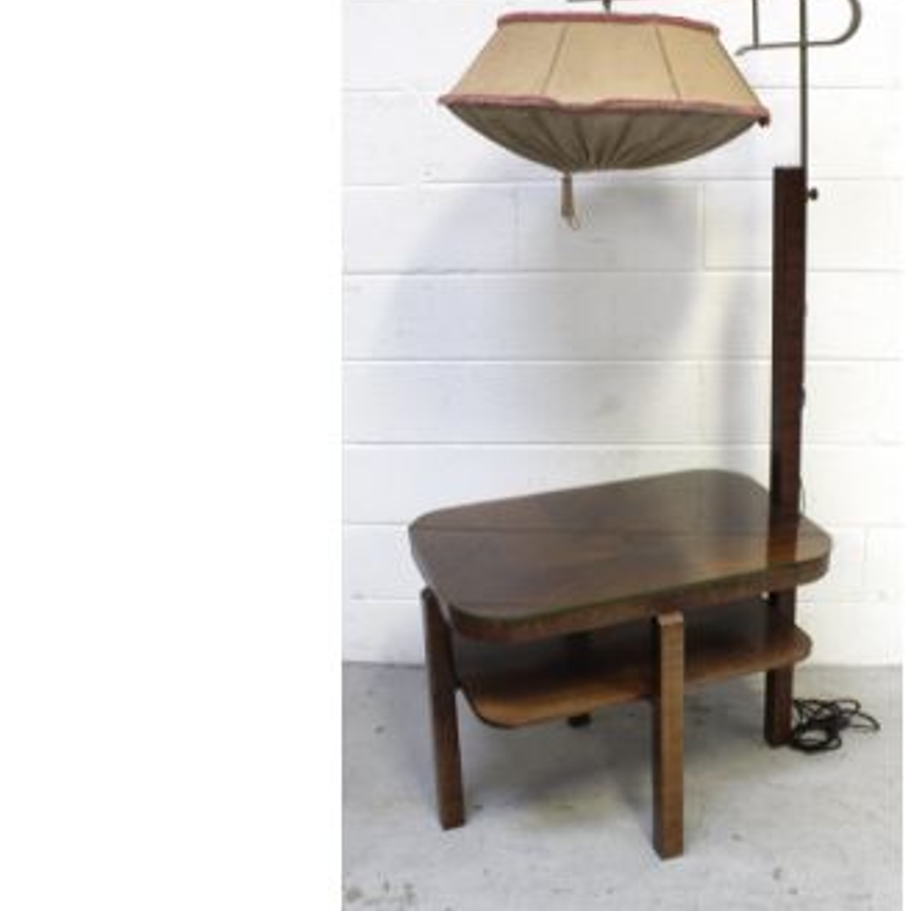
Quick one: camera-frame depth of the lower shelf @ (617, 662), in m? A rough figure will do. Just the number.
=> 2.2
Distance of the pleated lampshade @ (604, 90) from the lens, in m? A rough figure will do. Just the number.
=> 1.8
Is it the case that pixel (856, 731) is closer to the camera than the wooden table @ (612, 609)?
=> no
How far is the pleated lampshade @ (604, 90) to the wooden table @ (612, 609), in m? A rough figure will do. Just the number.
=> 0.7
